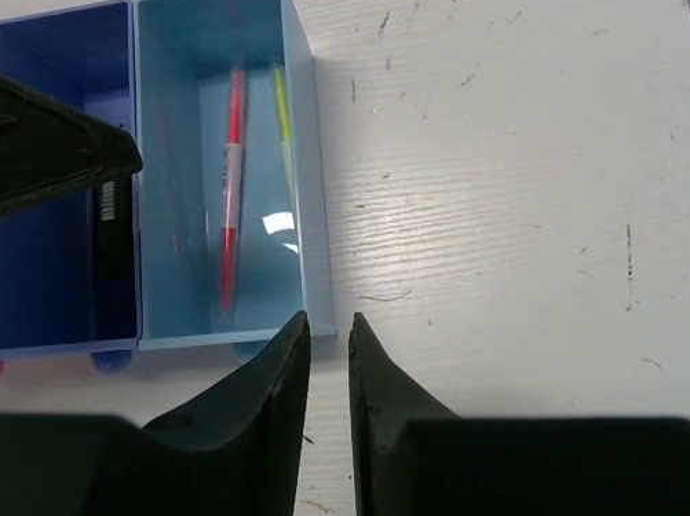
<question>Tell me by how much the thin pink pen @ (230, 189) is farther from the camera than the point at (241, 468). Report lengths in cm. Digits only.</question>
<answer>24.3</answer>
<question>What's the camera's distance to the point at (411, 153) in cm? Digits only.</question>
<answer>29.9</answer>
<question>How far does the point at (492, 468) lie from the point of view of this shot in cm? Digits only.</question>
<answer>3.2</answer>
<question>Calculate the distance from the thin pink pen @ (230, 189) to the point at (670, 512). Report lengths in cm. Digits only.</question>
<answer>29.3</answer>
<question>How far is the point at (373, 267) to the point at (492, 468) in cm? Digits only.</question>
<answer>26.1</answer>
<question>In terms of distance to the camera, which is greater: the point at (477, 92) or the point at (300, 130)?</question>
<answer>point at (477, 92)</answer>
<question>Please give distance of the point at (477, 92) from the point at (300, 130). Report lengths in cm. Digits only.</question>
<answer>10.9</answer>
<question>please estimate depth for the point at (670, 512)
Report lengths in cm. Digits only.</question>
<answer>3.0</answer>
